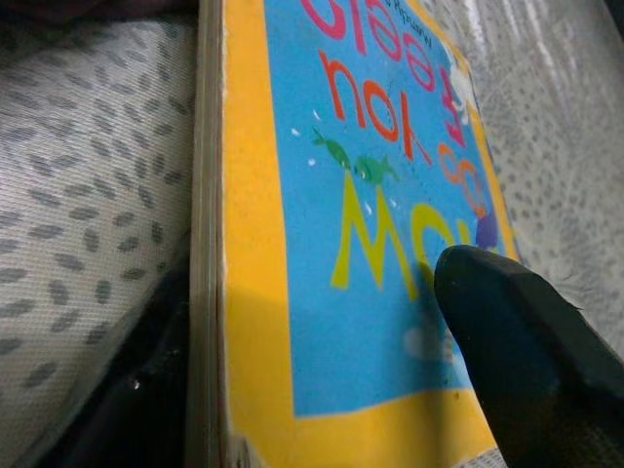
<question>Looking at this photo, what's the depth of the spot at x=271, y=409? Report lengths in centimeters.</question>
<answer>about 6.7 cm</answer>
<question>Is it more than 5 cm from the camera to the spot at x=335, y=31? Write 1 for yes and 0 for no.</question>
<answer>1</answer>
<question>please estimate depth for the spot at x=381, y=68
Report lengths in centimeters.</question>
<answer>about 13.3 cm</answer>
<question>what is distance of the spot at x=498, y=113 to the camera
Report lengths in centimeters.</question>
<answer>about 21.2 cm</answer>
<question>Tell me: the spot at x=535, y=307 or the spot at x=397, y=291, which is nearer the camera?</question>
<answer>the spot at x=535, y=307</answer>
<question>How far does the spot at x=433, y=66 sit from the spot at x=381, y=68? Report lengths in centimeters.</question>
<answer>about 5.0 cm</answer>
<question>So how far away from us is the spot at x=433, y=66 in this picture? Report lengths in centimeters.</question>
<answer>about 17.0 cm</answer>
